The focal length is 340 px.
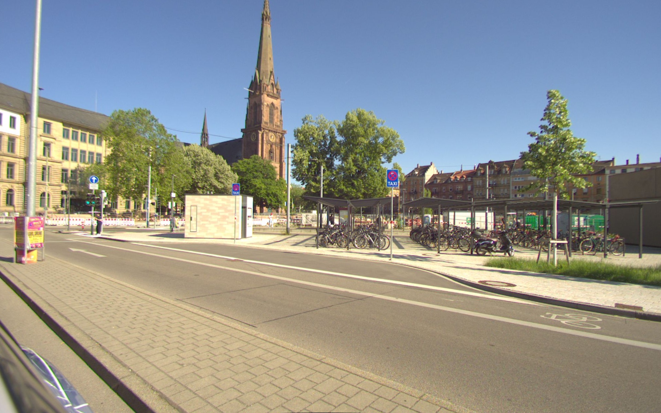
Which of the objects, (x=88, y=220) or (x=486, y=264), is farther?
(x=88, y=220)

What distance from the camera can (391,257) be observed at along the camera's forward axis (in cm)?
1360

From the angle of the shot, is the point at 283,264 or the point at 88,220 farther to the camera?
the point at 88,220

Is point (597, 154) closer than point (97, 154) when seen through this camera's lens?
Yes

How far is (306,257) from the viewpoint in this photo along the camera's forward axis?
13318mm

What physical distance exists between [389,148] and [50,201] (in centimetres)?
6504

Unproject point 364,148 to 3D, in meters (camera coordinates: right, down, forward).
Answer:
(7.09, -10.09, 62.58)

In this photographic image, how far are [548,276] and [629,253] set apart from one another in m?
11.7

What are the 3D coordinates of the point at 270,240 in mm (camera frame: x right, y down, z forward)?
(-3745, 2332, 23409)

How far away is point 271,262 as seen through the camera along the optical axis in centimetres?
1192

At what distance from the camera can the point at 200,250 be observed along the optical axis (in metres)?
16.0

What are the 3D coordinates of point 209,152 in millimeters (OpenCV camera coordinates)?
(-24995, -10956, 74157)

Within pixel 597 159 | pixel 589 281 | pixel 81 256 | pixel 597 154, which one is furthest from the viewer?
pixel 81 256

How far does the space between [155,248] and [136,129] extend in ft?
176

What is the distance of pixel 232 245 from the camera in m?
18.2

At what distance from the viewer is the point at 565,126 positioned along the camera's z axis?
11.3 m

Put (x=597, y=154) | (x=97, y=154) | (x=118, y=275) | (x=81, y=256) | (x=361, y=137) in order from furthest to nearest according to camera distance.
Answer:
(x=97, y=154)
(x=361, y=137)
(x=81, y=256)
(x=597, y=154)
(x=118, y=275)

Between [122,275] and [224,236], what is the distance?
1386cm

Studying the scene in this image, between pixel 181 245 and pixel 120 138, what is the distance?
171ft

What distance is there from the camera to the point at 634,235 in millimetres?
21878

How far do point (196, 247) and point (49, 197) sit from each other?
67.2 m

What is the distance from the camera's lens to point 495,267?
11557mm

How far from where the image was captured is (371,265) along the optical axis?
11160 mm
